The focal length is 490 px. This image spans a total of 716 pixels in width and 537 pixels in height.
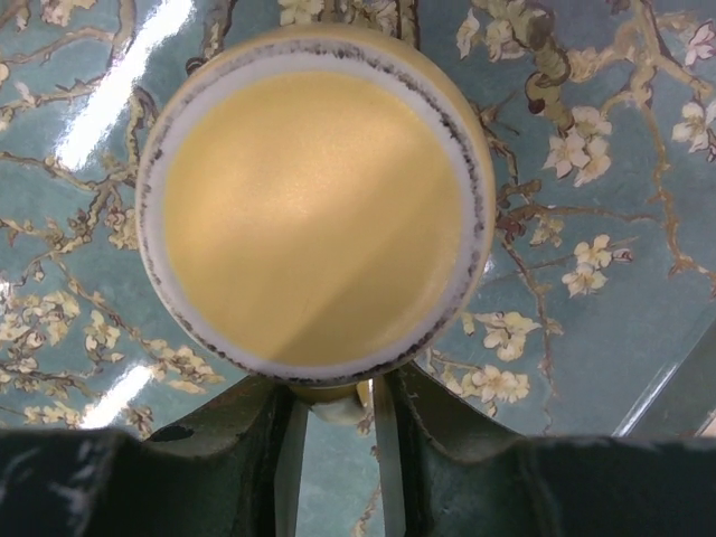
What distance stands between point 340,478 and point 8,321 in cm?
15.4

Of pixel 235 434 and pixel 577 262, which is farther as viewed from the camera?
pixel 577 262

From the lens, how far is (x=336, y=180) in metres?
0.07

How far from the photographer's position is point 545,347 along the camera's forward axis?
0.19 metres

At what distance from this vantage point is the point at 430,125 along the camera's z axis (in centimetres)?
7.2

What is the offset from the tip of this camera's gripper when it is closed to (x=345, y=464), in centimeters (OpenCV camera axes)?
(0.0, 6.4, 6.0)

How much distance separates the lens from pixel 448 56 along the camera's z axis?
16.5cm

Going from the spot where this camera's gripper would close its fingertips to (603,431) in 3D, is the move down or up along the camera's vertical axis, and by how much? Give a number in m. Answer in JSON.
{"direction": "down", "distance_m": 0.047}

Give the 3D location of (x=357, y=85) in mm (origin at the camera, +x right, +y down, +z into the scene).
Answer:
(0, -27, 70)

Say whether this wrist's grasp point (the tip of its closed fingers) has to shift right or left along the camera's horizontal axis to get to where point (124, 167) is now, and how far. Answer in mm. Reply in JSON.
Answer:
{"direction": "left", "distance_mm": 81}

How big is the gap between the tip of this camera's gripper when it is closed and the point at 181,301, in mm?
76

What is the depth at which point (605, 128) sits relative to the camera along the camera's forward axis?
170 mm

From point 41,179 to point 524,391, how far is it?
0.20 m

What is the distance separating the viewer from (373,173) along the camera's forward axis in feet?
0.24

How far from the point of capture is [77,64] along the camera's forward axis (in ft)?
0.55

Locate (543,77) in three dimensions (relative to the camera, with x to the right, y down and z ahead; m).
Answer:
(0.064, -0.066, 0.166)

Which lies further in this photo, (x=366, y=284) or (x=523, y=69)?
(x=523, y=69)

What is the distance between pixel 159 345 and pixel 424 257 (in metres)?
0.15

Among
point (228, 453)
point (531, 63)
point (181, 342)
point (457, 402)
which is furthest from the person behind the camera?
point (181, 342)

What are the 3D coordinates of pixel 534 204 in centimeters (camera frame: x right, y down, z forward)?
(6.4, -2.3, 17.7)

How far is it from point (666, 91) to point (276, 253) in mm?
161

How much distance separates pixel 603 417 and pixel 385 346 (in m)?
0.16

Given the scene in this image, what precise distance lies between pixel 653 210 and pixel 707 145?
2.8 centimetres

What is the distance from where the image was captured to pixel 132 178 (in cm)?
17.8

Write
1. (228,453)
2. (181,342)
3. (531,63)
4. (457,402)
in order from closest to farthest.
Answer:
1. (228,453)
2. (457,402)
3. (531,63)
4. (181,342)

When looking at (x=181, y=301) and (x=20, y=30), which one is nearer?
(x=181, y=301)

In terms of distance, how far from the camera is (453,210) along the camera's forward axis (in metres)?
0.07
